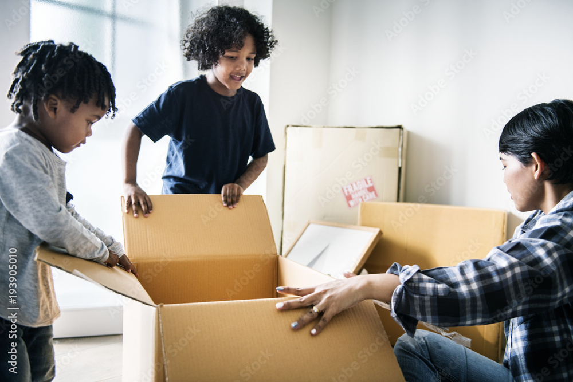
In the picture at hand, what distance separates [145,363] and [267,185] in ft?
4.71

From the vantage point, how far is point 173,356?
55cm

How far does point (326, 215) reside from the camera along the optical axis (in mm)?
1828

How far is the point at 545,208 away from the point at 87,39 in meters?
1.72

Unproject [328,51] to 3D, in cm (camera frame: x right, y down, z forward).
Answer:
(24, -78, 219)

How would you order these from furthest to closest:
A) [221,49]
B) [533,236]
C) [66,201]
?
[221,49]
[66,201]
[533,236]

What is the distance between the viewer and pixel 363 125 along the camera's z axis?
2.05 meters

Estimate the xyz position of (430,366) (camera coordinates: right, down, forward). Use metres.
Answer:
(0.27, 0.33, 0.74)

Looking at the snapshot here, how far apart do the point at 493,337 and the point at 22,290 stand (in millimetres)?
1385

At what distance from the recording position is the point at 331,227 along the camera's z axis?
175 cm

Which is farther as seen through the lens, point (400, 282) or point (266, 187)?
point (266, 187)

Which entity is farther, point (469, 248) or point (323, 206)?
point (323, 206)

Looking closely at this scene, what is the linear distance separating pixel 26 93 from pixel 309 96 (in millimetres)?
1581

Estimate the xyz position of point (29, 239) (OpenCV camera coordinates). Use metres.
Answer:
(-0.44, 0.08, 0.67)

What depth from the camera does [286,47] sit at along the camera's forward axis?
201 cm

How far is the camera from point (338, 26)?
2154mm

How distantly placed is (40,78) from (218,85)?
645 mm

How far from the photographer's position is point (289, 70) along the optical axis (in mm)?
2035

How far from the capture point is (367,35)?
2020 mm

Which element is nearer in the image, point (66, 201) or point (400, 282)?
point (400, 282)

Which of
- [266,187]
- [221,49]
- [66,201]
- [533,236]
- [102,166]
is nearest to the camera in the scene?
[533,236]

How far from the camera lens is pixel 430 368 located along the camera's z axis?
0.73 metres

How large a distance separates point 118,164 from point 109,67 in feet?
1.38
